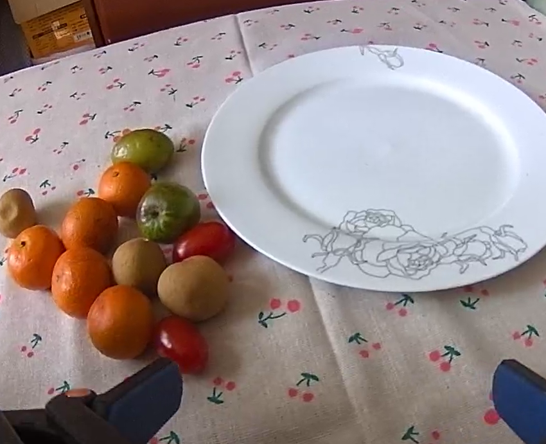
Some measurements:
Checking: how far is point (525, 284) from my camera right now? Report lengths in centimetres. 19.6 cm.
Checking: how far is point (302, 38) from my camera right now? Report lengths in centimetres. 36.4 cm.
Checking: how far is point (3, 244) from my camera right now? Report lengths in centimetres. 25.3 cm.
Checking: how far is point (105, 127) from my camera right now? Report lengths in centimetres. 31.5 cm.
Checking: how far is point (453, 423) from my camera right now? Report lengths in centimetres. 15.8 cm.
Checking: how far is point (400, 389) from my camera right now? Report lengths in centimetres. 17.1 cm.
